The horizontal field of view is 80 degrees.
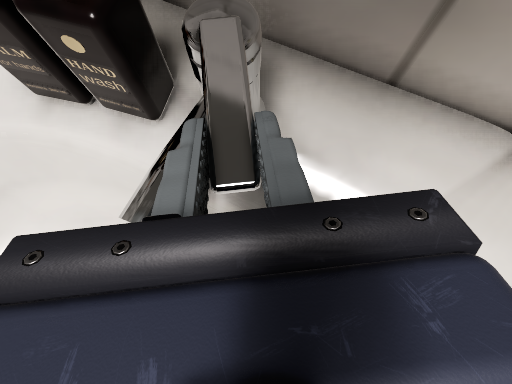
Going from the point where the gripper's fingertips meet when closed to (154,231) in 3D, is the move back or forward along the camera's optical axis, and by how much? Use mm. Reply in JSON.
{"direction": "back", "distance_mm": 85}

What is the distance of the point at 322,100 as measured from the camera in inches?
10.93

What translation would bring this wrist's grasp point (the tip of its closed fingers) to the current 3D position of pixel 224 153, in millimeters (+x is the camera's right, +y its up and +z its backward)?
(-2, -13, 17)

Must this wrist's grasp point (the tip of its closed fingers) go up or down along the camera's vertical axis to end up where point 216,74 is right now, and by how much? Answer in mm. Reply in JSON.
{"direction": "up", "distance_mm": 28}

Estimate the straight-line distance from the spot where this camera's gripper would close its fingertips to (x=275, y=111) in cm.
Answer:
12.6

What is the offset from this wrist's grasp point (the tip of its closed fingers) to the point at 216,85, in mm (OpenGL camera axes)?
(-7, 22, 7)

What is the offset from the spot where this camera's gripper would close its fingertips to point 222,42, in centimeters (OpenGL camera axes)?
(-0.5, 4.7, 0.0)

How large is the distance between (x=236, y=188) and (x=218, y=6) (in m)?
0.107

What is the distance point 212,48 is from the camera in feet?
0.524

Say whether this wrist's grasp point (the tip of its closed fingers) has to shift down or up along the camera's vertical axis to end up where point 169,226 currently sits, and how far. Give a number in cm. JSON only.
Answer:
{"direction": "down", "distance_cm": 4.0}

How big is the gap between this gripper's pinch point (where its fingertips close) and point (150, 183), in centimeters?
6.3

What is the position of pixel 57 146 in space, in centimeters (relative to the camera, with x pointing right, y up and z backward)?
(-18.5, 4.2, -28.5)

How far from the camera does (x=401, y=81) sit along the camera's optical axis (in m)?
0.273

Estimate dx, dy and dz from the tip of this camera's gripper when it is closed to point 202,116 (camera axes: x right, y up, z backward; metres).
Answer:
(-0.024, 0.020, -0.050)

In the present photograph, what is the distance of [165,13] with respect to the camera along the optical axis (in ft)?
1.001

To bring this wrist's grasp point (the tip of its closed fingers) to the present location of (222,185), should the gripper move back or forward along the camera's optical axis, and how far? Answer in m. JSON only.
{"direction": "back", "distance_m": 0.021}

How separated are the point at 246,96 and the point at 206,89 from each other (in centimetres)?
2.1

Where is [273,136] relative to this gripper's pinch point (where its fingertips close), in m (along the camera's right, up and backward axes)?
(0.020, -0.007, 0.028)

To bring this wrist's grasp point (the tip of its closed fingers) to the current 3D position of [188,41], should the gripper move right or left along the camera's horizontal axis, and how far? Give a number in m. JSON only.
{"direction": "left", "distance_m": 0.026}

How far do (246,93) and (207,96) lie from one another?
0.064ft
